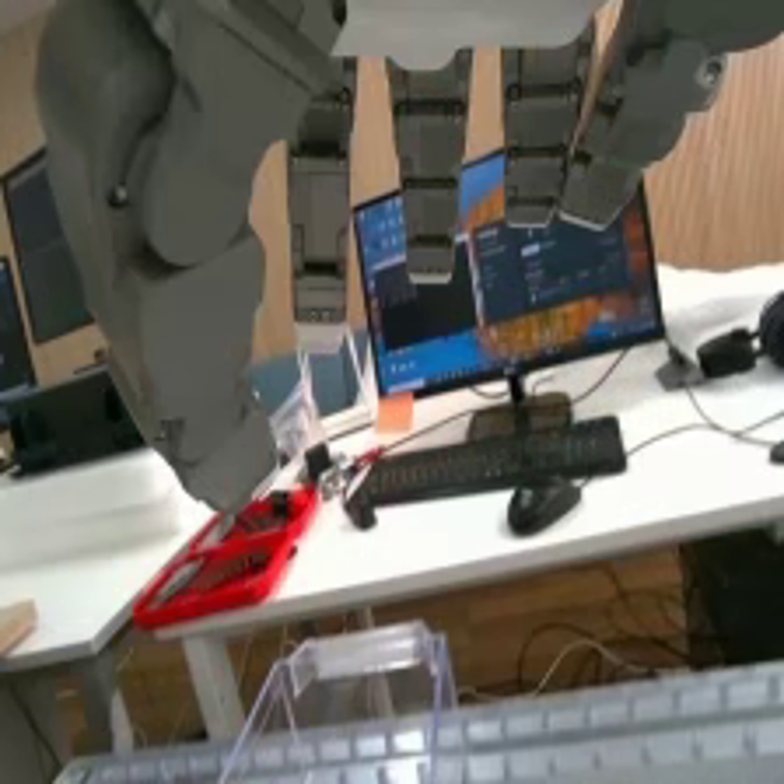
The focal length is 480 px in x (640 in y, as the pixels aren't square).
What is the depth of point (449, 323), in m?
0.961
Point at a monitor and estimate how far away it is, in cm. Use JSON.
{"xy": [519, 299], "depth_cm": 91.4}
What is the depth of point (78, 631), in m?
0.717
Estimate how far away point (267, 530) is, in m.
0.841
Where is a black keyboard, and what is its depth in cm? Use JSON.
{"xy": [593, 446], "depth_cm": 73.5}
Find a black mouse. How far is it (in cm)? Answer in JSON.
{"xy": [533, 509], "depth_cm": 60.0}
